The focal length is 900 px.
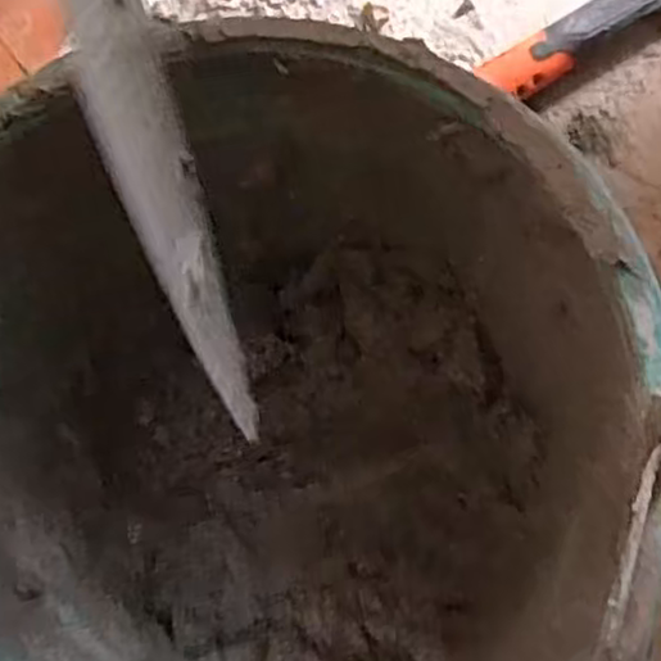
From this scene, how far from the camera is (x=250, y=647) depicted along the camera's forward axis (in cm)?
39.6

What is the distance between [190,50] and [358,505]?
21.2 centimetres

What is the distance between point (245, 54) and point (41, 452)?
184 millimetres

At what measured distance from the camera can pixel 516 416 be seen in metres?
0.34

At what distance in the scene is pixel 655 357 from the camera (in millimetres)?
256

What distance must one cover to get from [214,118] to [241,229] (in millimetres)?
64

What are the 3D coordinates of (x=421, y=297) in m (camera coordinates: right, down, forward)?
(0.039, -0.014, 0.374)

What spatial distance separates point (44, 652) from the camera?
33.9 cm

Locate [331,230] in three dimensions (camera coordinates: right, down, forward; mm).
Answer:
(2, -43, 385)

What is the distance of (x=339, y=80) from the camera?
0.975 ft

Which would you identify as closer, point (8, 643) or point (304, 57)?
point (304, 57)

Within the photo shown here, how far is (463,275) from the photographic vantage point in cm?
35.9

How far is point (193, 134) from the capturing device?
0.33m

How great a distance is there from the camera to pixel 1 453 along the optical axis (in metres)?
0.36

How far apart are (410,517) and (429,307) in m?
0.09

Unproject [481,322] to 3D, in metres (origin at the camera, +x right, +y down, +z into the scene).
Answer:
(0.062, -0.003, 0.356)

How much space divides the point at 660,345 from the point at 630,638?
83 millimetres

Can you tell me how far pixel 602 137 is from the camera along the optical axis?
461mm

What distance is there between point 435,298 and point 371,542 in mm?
113
